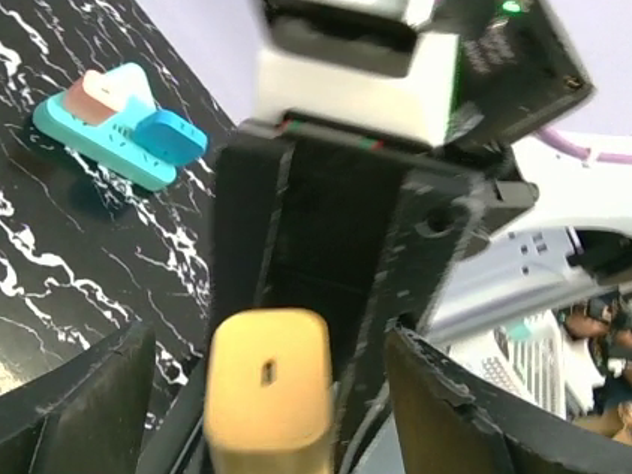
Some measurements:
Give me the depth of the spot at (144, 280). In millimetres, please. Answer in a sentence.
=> The spot at (144, 280) is at a depth of 571 mm.
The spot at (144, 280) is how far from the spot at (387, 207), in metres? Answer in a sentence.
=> The estimated distance from the spot at (144, 280) to the spot at (387, 207) is 0.441 m.
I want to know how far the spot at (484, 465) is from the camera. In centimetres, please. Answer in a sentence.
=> The z-distance from the camera to the spot at (484, 465) is 8.1 cm.
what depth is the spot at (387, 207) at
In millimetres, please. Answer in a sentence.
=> From the lens, the spot at (387, 207) is about 178 mm away.
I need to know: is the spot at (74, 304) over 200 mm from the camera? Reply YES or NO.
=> YES
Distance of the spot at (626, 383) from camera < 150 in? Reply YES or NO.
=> YES
